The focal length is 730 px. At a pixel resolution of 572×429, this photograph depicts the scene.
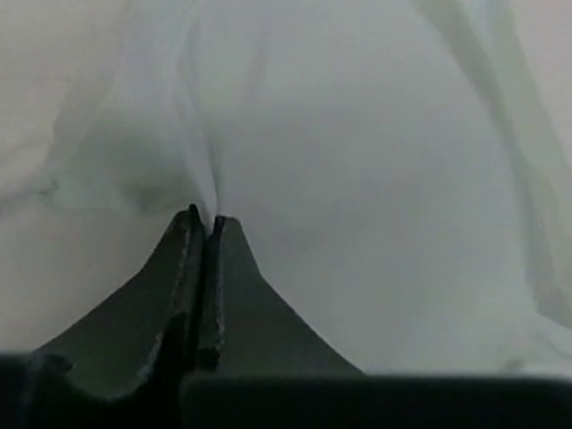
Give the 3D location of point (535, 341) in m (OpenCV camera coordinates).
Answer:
(0.085, 0.043, 0.257)

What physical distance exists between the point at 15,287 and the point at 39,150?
35 millimetres

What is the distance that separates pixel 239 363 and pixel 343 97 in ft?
0.500

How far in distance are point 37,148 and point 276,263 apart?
0.246ft

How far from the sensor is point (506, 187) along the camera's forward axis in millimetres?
249

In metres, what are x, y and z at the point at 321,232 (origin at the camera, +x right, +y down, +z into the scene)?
(0.010, 0.005, 0.219)

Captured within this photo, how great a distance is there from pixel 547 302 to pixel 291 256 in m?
0.100

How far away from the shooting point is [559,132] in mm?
264

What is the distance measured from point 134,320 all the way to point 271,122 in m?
0.125

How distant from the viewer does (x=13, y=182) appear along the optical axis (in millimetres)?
177

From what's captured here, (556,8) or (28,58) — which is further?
(556,8)

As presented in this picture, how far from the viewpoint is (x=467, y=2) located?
9.46 inches

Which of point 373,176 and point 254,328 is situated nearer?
point 254,328

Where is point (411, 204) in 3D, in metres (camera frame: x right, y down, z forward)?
(0.039, -0.004, 0.233)

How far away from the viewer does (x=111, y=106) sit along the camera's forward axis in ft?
0.606

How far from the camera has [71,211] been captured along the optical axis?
0.599 ft

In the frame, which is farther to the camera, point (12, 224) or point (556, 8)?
point (556, 8)

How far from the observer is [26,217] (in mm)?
178

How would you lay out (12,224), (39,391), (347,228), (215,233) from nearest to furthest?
(39,391) → (215,233) → (12,224) → (347,228)

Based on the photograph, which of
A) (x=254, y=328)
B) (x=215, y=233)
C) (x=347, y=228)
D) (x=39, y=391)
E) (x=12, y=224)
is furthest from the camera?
(x=347, y=228)

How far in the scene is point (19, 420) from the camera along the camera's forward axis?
0.114 ft

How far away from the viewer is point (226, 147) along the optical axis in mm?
202
